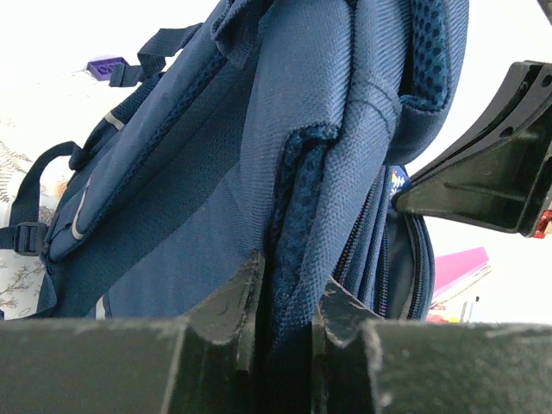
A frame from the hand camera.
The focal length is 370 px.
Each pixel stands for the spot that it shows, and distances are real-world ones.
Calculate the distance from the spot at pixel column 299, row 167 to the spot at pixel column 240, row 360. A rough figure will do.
Around 2 in.
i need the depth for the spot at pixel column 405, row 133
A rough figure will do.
5 in, roughly.
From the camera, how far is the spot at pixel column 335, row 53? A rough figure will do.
4 in, roughly.
